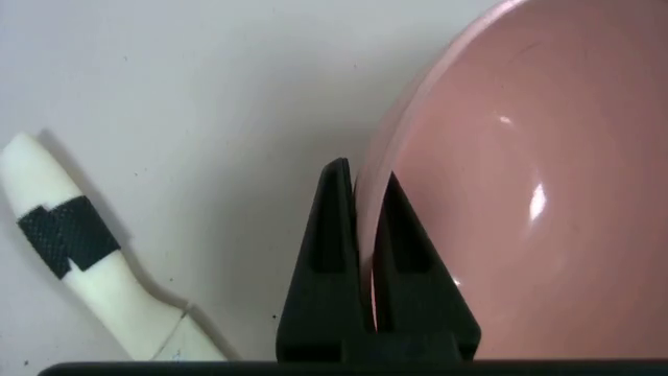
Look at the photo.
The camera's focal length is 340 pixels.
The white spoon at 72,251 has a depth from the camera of 5.2 inches.
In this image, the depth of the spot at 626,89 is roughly 4.8 inches.
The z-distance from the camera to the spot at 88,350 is 5.4 inches.
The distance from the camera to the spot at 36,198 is 5.3 inches.
